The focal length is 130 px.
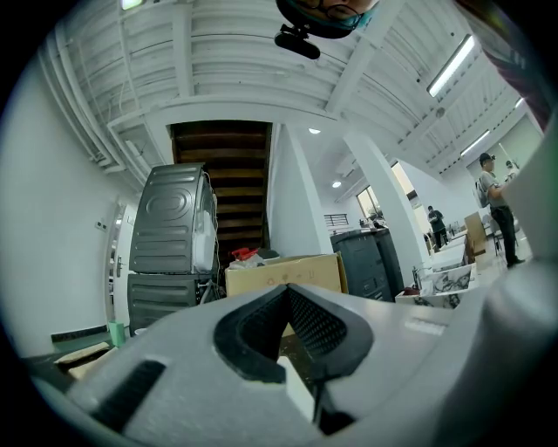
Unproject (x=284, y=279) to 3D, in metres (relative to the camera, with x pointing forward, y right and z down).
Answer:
(0.498, 0.007, 0.230)

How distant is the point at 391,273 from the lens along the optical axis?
117.0 centimetres

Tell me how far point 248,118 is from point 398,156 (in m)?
3.287

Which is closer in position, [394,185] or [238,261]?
[238,261]

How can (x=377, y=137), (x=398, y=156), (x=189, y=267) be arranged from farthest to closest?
(x=398, y=156), (x=377, y=137), (x=189, y=267)

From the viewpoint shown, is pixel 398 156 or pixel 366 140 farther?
pixel 398 156

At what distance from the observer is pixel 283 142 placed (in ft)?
3.995

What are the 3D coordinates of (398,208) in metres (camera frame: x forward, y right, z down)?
(0.958, 1.041, -0.122)

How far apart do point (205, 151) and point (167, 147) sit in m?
0.459

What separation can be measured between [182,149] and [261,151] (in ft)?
3.338

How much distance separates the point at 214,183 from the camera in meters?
1.634

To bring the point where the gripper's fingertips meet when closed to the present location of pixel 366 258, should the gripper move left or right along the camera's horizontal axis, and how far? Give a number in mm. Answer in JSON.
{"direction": "right", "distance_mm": 711}

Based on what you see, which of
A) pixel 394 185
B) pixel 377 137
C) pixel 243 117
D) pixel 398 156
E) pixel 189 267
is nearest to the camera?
pixel 189 267

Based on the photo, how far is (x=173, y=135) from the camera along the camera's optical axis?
3.610 ft

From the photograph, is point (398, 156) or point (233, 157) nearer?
point (233, 157)

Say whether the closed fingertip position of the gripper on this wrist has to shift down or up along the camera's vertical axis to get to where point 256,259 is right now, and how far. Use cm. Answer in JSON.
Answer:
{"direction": "down", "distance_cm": 16.9}

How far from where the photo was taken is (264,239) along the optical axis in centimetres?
231.6

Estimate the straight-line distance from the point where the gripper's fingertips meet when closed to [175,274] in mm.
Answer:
809

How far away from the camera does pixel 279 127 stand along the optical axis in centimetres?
124.7

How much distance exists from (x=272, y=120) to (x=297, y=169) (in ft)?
2.578

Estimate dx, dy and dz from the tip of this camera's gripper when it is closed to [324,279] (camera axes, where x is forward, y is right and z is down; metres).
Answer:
(0.434, 0.178, 0.204)

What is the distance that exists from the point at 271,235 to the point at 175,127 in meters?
2.085

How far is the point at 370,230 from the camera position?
1138 millimetres

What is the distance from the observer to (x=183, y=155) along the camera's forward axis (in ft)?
4.266

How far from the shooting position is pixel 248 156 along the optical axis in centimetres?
154.9

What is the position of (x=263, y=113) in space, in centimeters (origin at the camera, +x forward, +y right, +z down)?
(116.5, -20.3, -114.7)

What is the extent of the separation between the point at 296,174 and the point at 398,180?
42.08 inches
